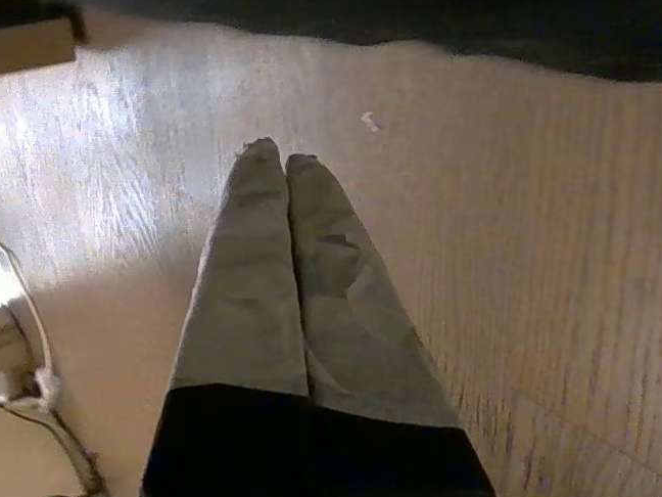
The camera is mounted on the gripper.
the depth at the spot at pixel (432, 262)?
339 mm
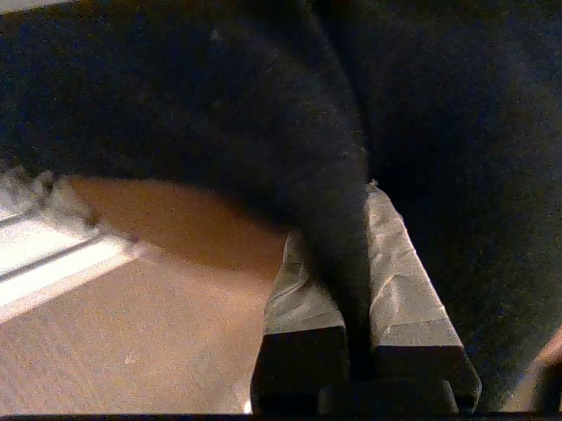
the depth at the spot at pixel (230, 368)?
528 mm
